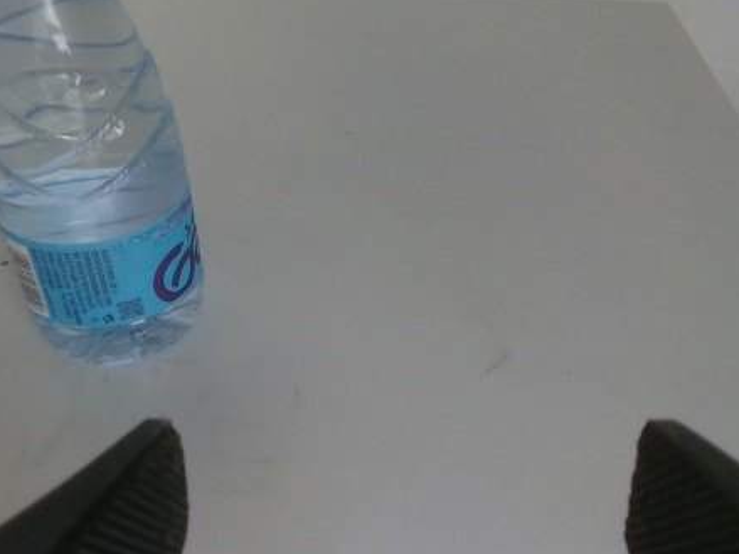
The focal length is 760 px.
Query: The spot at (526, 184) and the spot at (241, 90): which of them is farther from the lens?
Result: the spot at (241, 90)
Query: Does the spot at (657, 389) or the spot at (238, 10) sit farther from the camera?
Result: the spot at (238, 10)
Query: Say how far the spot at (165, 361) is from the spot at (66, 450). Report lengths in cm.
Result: 4.8 cm
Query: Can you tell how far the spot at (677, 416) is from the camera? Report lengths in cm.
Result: 28.5 cm
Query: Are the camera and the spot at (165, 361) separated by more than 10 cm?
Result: yes
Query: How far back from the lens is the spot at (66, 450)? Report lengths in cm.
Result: 26.1 cm
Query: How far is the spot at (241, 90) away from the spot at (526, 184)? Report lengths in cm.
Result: 18.0 cm
